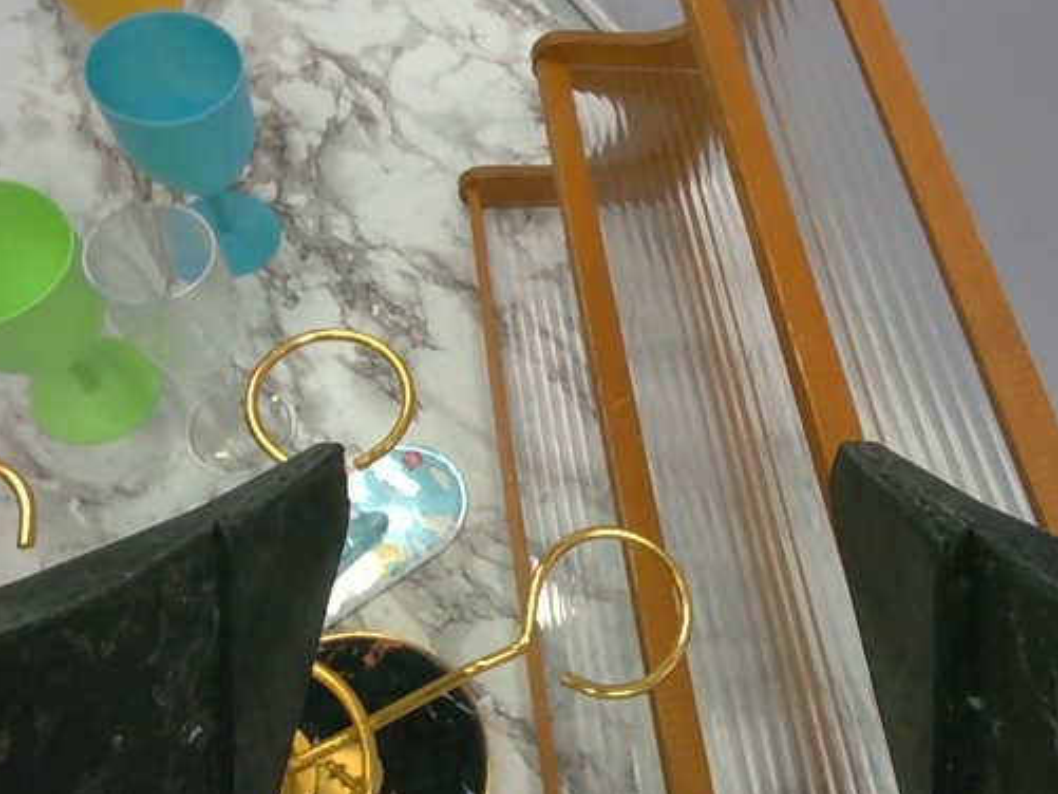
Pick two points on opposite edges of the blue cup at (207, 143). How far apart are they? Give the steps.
Real span ≈ 18.1 cm
Endpoints: (133, 14), (271, 254)
Span in the image = √((271 − 133)² + (254 − 14)²) = 277 px
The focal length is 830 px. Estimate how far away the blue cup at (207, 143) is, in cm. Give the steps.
Depth = focal length × real span / span in the image = 830 × 18.1 / 277 = 54.2 cm
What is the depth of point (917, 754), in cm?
10.9
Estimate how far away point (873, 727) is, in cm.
54.2
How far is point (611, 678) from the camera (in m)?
0.523
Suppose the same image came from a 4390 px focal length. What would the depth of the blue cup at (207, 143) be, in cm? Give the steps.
Depth = focal length × real span / span in the image = 4390 × 18.1 / 277 = 286.9 cm
